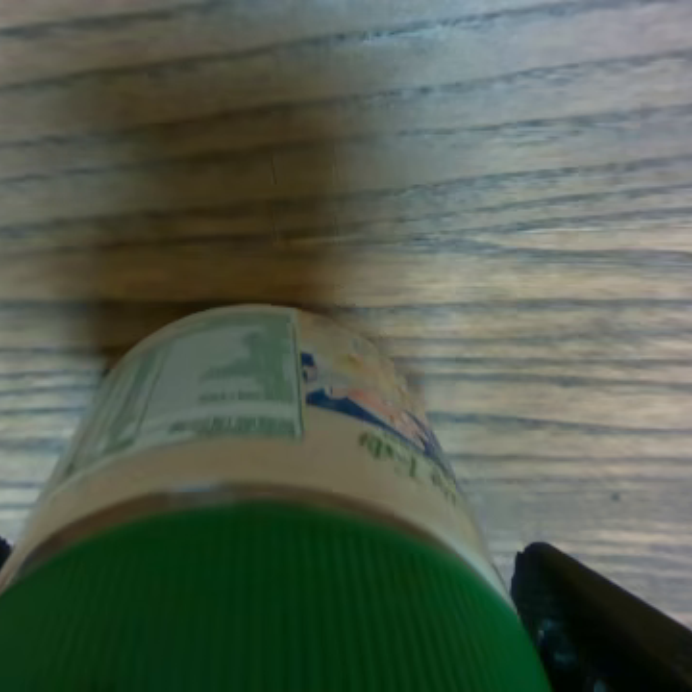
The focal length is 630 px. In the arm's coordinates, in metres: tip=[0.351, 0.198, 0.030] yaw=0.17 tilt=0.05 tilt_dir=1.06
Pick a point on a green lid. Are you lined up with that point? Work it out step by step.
Green lid: pixel (268, 596)
Going straight down, the gripper lands at: (261, 445)
Error right in the picture ≈ 0.000 m
Error up in the picture ≈ 0.025 m (measured in the arm's xy plane; from this camera angle, the point appears below the landing spot)
Picture right, in the arm's axes = (cos(yaw), sin(yaw)) = (cos(0.17), sin(0.17)) = (0.986, 0.169)
Picture up, in the arm's axes = (-sin(yaw), cos(yaw)) = (-0.169, 0.986)
Move = error right × picture right + error up × picture up = 0.000 × (0.986, 0.169) + 0.025 × (-0.169, 0.986) = (-0.004, 0.025) m
Goal = tip + move = (0.351, 0.198) + (-0.004, 0.025) = (0.347, 0.223) m
Distance to move = √((-0.004)² + 0.025²) = 0.025 m
Lined up (within 0.02 m)? 0.025 ≥ 0.02, so no
